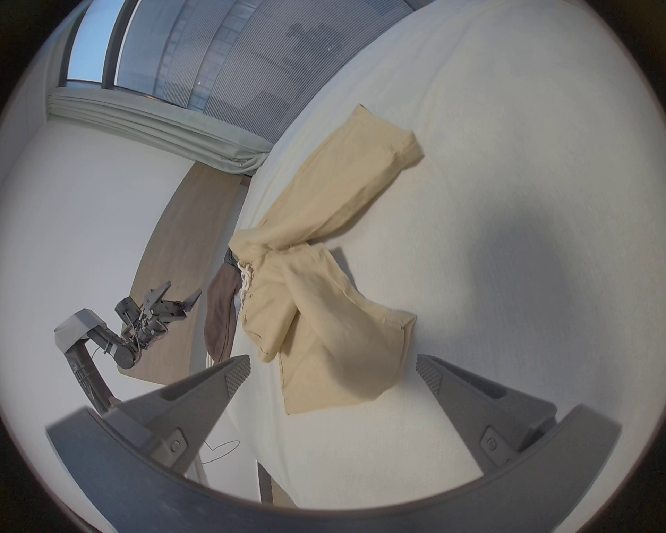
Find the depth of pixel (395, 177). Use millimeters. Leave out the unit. 154
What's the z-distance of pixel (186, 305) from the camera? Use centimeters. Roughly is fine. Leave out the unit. 35
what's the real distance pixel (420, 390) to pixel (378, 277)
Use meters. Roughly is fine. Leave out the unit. 0.08
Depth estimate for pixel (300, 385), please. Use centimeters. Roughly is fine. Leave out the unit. 17
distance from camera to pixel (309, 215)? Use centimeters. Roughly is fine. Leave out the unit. 19
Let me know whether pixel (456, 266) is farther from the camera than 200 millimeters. No
